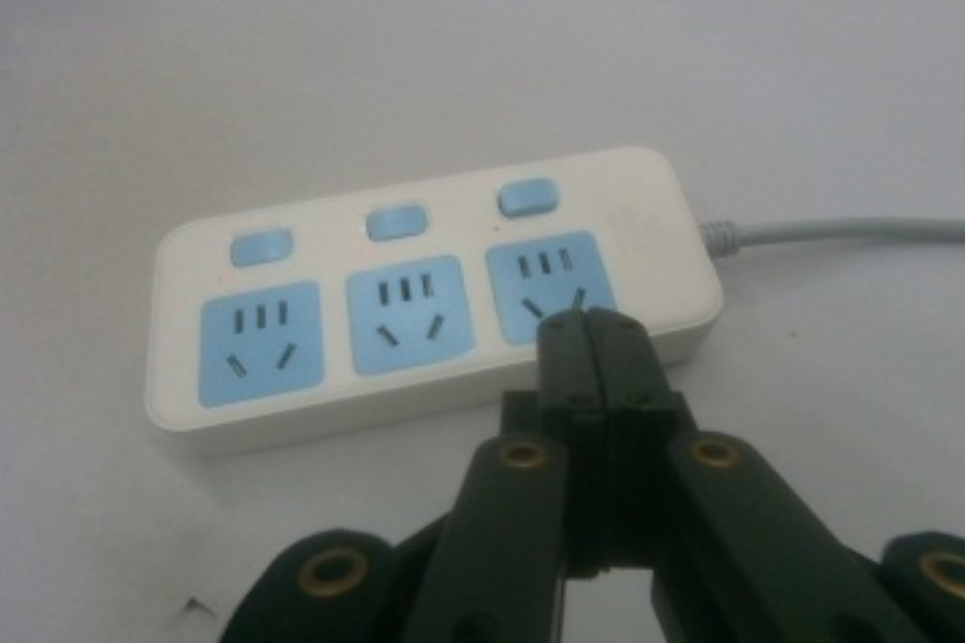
| the power strip tip-to-tip length | 16.5 centimetres |
| the power strip width across | 7.4 centimetres |
| the power strip depth (from camera) | 17.1 centimetres |
